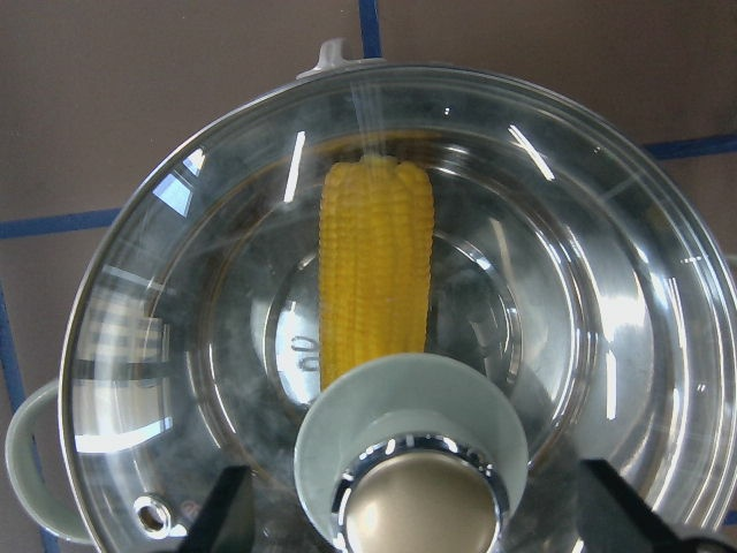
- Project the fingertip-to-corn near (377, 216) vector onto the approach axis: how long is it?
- The corn near (377, 216) is 66 millimetres ahead.
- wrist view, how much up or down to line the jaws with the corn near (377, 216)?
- Go 78 millimetres up.
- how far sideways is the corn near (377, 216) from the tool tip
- Close to 10 millimetres to the left.
